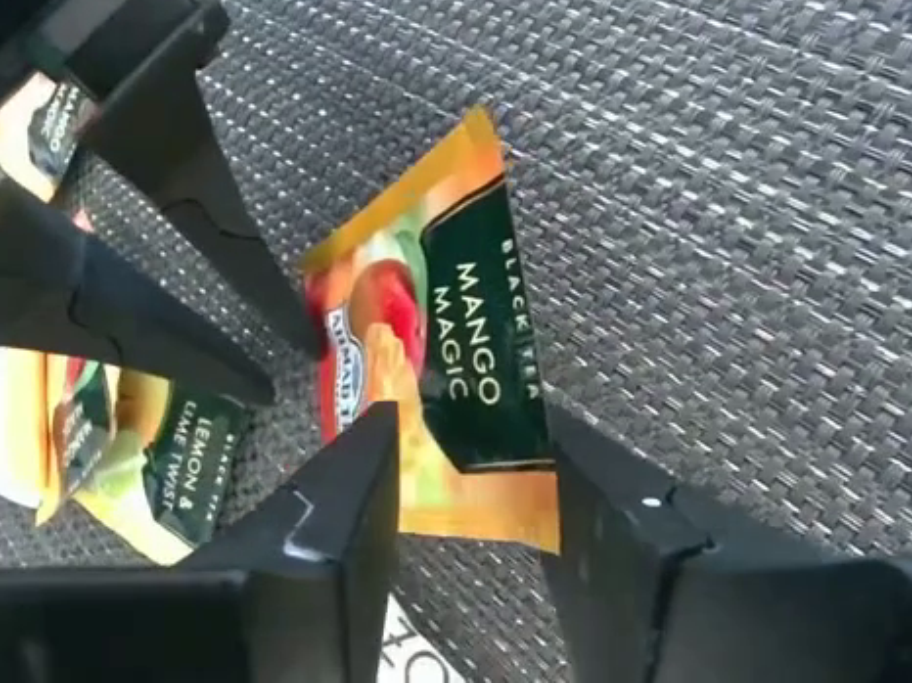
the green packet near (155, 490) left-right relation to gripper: left
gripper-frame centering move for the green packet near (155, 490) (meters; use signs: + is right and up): (-0.08, -0.05)
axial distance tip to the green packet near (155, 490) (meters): 0.06
